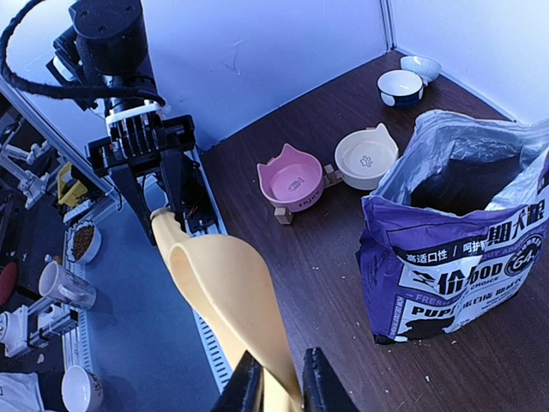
Q: Quick check: how far is the bag @ column 455, row 267 from the cream bowl @ column 365, row 156 in inches? Round it.
A: 15 inches
Q: depth of the bag @ column 455, row 267
In inches, please. Round it.
A: 8 inches
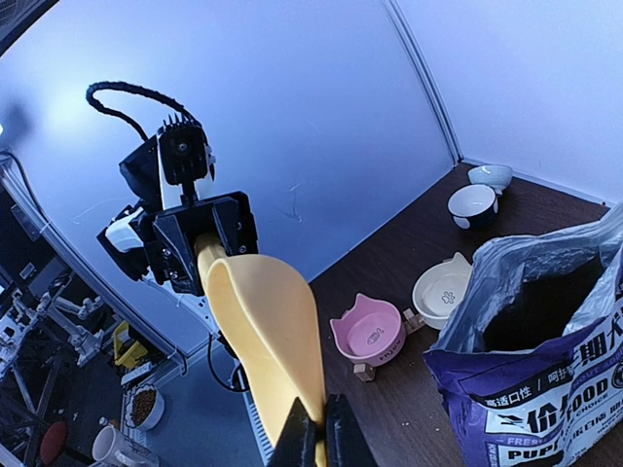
Q: Quick check: how far is the point at column 439, row 65 from the point at column 311, row 355 in inches? Round it.
A: 35 inches
Q: depth of the point at column 439, row 65
In inches, please. Round it.
A: 30 inches
